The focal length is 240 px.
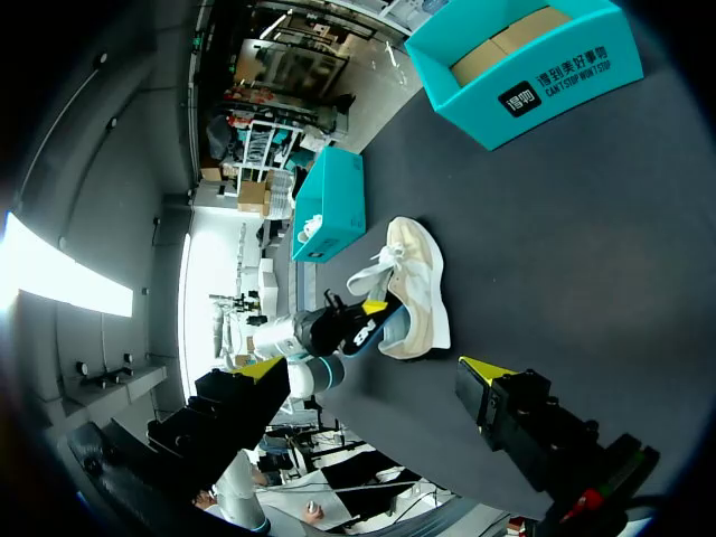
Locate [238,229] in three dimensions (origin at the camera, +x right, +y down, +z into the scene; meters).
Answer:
(-2.859, -0.970, 4.339)

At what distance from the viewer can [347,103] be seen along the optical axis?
294.6 centimetres

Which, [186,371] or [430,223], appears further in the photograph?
[186,371]

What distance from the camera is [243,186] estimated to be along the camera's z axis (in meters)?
2.540

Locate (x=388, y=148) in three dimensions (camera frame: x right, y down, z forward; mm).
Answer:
(44, -369, 610)

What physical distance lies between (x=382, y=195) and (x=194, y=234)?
509.7cm

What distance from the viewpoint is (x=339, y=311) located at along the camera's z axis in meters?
0.438

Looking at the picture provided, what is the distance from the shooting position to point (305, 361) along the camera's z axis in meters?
0.504

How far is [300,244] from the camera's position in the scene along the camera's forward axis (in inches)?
36.58

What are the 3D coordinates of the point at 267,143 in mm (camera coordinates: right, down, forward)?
(-1669, -2083, 3019)

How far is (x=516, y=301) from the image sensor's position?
0.299m

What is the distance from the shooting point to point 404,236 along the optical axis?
44.1cm

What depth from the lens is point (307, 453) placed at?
4.885 ft

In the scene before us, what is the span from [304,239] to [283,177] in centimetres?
245.8

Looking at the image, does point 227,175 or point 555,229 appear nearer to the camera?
point 555,229

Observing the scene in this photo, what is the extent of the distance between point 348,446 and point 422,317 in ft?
6.248

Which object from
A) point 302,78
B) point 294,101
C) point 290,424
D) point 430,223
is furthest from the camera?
point 302,78

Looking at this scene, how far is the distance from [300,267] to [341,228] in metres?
0.842

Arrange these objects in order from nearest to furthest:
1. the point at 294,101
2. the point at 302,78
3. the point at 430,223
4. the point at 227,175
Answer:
the point at 430,223 < the point at 294,101 < the point at 302,78 < the point at 227,175

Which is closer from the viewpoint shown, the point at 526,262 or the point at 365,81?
the point at 526,262

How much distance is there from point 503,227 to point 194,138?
16.139ft

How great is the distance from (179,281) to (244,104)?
3.526 m

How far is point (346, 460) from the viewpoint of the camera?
3.624 ft
